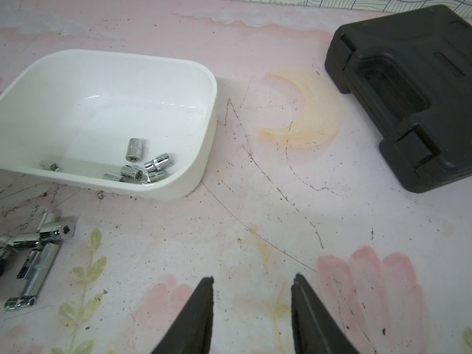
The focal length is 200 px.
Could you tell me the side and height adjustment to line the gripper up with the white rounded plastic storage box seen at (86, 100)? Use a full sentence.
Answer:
The gripper is lined up with the white rounded plastic storage box seen at (86, 100) once it moves 25.4 cm left and 4.6 cm up.
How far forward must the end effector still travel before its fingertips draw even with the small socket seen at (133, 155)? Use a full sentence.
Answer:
The forward distance from the fingertips along the gripper's pointing direction to the small socket seen at (133, 155) is 18.3 cm.
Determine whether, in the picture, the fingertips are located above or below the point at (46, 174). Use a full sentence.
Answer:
In the picture, the fingertips are below the point at (46, 174).
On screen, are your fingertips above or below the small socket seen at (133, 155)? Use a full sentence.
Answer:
In the 2D image, the fingertips are below the small socket seen at (133, 155).
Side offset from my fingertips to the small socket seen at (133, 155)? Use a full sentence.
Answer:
To line the gripper up with the small socket seen at (133, 155), it needs to move 15.6 cm left.
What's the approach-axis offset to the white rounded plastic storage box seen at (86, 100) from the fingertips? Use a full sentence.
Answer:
The remaining forward travel before the fingers are even with the white rounded plastic storage box seen at (86, 100) is 25.6 cm.
